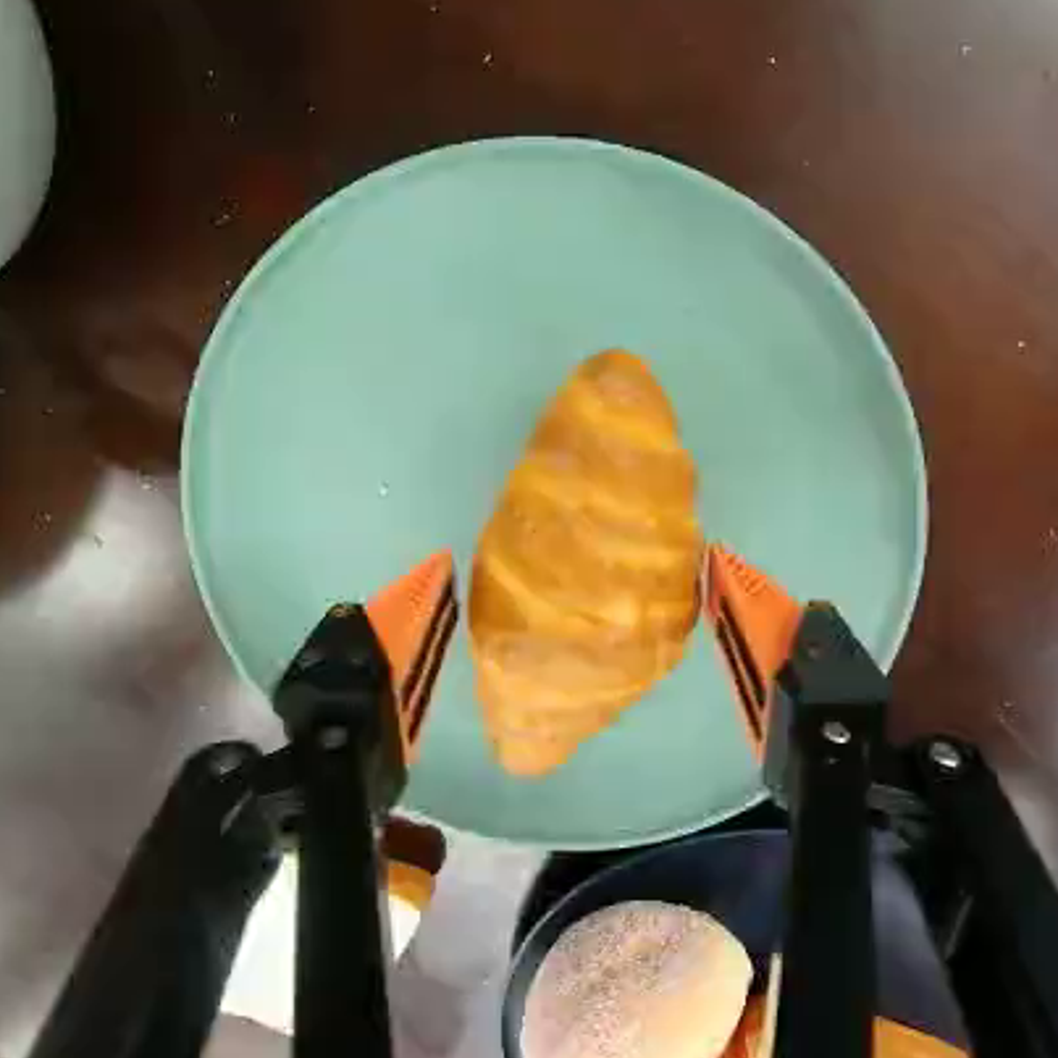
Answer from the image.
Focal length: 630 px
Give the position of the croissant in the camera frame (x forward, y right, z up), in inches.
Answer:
(6.4, 0.1, -0.5)
